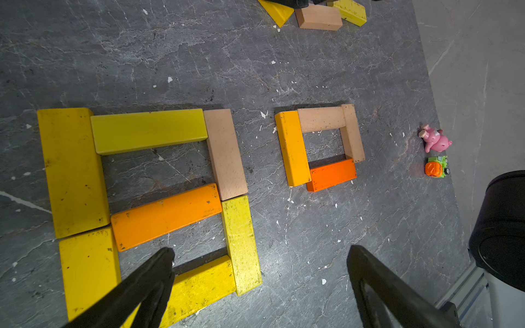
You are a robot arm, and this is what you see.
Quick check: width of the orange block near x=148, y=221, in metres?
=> About 0.028 metres across.
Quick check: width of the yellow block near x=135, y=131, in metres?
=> About 0.030 metres across.
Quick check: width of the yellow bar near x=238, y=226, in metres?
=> About 0.030 metres across.
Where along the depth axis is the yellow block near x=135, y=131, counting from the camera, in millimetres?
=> Close to 160 millimetres.
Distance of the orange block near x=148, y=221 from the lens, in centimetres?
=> About 15.7 centimetres from the camera.
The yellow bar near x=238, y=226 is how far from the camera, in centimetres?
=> 19.0 centimetres or so.
